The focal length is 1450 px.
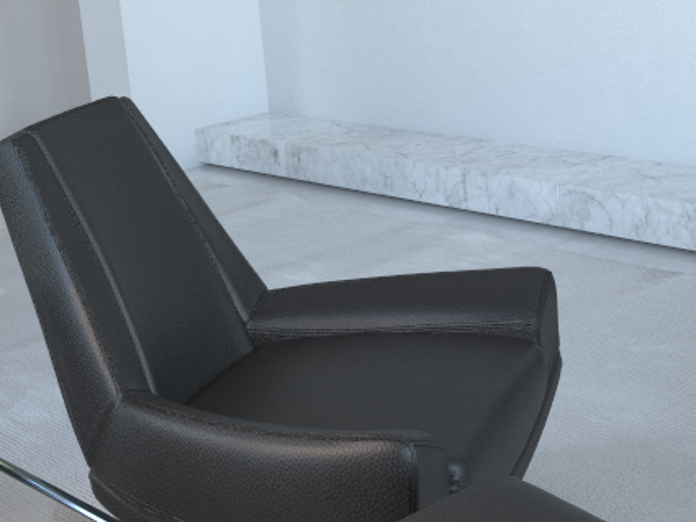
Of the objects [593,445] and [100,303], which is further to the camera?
[593,445]

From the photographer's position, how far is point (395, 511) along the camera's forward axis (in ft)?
6.34

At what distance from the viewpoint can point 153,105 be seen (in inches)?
224

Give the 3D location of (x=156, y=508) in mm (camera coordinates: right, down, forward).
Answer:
(-282, 363, 2146)

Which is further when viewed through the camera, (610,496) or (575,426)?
(575,426)

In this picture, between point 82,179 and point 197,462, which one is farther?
point 82,179

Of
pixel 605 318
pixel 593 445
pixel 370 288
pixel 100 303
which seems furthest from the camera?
pixel 605 318

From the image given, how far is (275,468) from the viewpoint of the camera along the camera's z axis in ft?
6.51

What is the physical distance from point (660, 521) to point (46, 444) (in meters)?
1.35

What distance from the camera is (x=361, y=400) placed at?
2.28 m

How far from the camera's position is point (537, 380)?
7.97 feet

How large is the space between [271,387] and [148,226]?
1.13ft

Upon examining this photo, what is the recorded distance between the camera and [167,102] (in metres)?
5.73

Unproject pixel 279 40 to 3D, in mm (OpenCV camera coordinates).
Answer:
(-282, -904, 5901)

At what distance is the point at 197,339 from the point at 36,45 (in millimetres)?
4911

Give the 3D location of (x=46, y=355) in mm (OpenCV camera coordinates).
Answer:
(-769, 241, 3711)

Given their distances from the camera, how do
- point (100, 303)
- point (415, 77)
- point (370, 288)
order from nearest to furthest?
point (100, 303), point (370, 288), point (415, 77)

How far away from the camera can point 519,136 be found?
5.02 metres

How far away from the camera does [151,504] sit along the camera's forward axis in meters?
2.15

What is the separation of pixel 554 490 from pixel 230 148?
3188 mm

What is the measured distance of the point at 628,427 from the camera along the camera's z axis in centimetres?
299

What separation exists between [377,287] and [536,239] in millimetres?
1837

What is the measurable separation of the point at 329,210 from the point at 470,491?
3.22m
